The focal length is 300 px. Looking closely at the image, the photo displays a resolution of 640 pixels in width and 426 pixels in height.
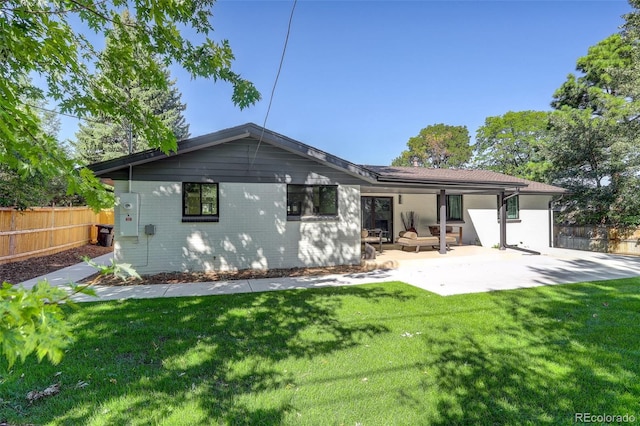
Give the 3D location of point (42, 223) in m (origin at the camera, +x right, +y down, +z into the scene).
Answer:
(-10.08, 0.38, 11.02)

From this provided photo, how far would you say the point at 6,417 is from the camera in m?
2.46

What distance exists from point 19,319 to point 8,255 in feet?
39.7

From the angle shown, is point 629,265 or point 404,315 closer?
point 404,315

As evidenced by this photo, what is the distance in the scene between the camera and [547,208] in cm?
1495

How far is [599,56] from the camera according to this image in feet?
61.0

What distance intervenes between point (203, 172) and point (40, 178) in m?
4.17

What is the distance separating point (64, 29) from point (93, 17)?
32.5 inches

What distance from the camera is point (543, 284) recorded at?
276 inches

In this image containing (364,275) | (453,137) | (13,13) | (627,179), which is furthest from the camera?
(453,137)

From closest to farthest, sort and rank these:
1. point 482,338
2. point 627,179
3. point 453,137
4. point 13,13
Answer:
point 13,13
point 482,338
point 627,179
point 453,137

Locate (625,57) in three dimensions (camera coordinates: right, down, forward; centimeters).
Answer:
(1775, -904, 1764)

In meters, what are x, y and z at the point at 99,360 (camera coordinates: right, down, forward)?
(-2.48, 1.66, 3.41)

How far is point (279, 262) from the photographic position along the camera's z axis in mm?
9047

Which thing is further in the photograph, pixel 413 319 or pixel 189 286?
pixel 189 286

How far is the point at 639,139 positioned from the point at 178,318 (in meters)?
17.6

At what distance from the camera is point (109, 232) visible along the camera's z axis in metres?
14.2

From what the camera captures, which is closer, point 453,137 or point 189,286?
point 189,286

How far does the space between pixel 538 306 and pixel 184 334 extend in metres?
5.80

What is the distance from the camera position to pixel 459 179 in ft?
35.4

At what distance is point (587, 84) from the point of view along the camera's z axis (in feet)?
63.0

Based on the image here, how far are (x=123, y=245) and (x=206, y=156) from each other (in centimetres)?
313

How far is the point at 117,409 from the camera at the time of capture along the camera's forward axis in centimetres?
257
